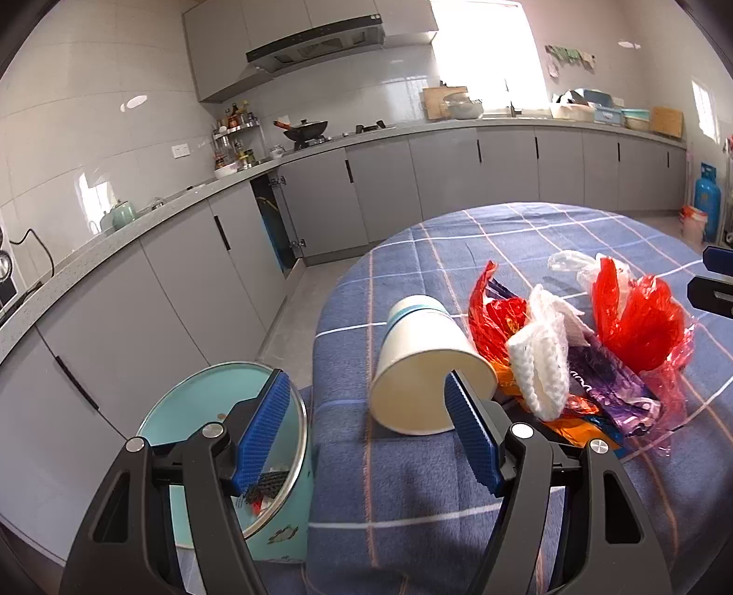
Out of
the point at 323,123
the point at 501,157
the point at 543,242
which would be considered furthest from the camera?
the point at 323,123

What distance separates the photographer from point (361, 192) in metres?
1.71

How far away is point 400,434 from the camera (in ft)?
0.55

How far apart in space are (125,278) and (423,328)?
2.423 feet

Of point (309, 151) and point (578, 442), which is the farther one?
point (309, 151)

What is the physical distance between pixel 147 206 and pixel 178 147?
20.81 inches

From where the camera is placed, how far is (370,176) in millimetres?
1655

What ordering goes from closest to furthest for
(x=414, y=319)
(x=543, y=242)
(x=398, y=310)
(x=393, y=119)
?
(x=414, y=319)
(x=398, y=310)
(x=543, y=242)
(x=393, y=119)

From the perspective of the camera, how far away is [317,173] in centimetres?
164.3

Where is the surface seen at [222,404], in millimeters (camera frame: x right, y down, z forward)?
(-185, 137, 316)

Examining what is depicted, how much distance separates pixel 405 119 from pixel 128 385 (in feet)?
7.53

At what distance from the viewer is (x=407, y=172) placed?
1.63 metres

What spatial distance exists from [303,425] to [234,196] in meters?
1.17

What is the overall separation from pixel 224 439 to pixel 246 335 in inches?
44.55

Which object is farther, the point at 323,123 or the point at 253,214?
the point at 323,123

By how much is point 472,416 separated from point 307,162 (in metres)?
1.80

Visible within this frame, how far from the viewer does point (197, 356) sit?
77.9 cm

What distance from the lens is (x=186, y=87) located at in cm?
134.5

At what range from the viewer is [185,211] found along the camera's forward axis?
2.595ft

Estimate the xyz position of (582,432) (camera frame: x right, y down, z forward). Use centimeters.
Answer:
(11.9, 7.4, 11.2)

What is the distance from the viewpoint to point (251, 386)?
305 millimetres

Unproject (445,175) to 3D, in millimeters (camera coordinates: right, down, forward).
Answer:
(487, -755, 1623)
